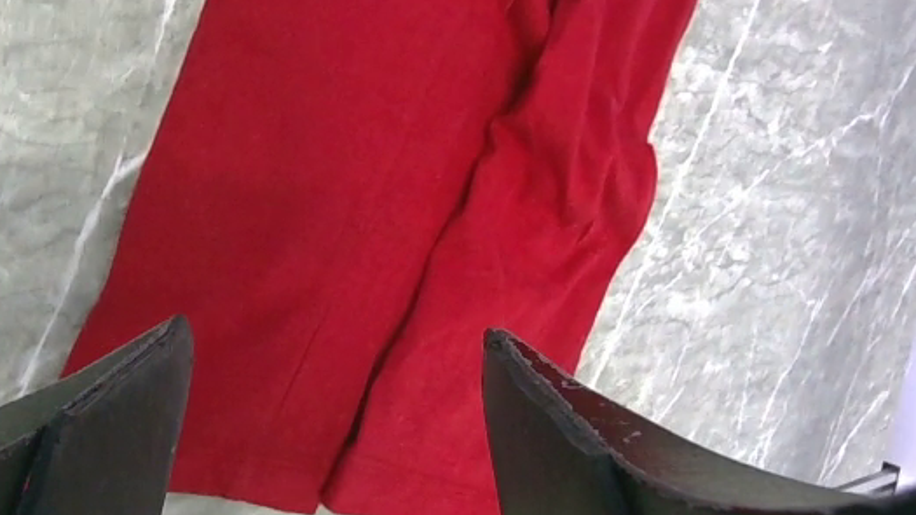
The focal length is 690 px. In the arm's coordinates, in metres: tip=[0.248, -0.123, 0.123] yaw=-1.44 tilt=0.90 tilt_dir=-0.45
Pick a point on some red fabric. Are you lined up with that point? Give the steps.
Red fabric: pixel (402, 163)
Where the gripper would land if it went straight down: (170, 265)
Error right in the image ≈ 0.097 m
Error up in the image ≈ 0.035 m
Image right, in the arm's axes = (cos(yaw), sin(yaw)) = (cos(-1.44), sin(-1.44)) = (0.130, -0.991)
Image up, in the arm's axes = (-sin(yaw), cos(yaw)) = (0.991, 0.130)
Move = error right × image right + error up × image up = 0.097 × (0.130, -0.991) + 0.035 × (0.991, 0.130) = (0.047, -0.092) m
Target = tip + move = (0.248, -0.123) + (0.047, -0.092) = (0.295, -0.215) m
Length of the move = √(0.047² + (-0.092)²) = 0.103 m
Lined up (within 0.02 m)? 0.103 ≥ 0.02, so no
